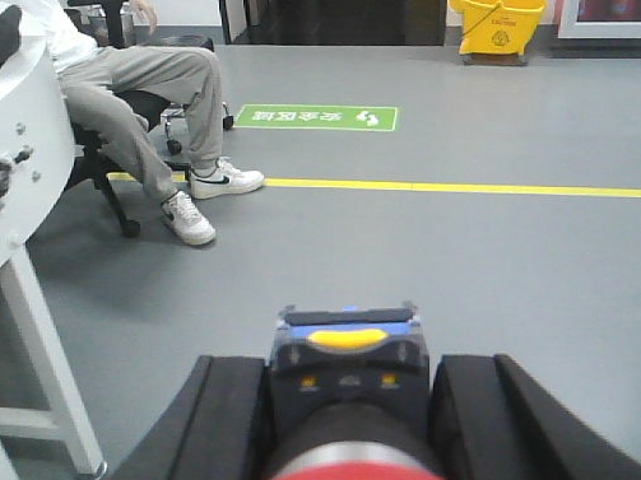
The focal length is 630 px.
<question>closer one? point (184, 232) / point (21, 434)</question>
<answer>point (21, 434)</answer>
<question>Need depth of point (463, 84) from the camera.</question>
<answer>around 3.17 metres</answer>
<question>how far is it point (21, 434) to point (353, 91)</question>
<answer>around 2.33 metres</answer>
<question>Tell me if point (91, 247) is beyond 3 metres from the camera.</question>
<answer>no</answer>
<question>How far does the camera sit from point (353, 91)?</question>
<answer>around 3.19 metres</answer>
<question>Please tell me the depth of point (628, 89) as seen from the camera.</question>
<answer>around 3.00 metres</answer>
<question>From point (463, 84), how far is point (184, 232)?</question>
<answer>around 1.76 metres</answer>
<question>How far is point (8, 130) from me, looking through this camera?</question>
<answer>around 1.03 metres</answer>
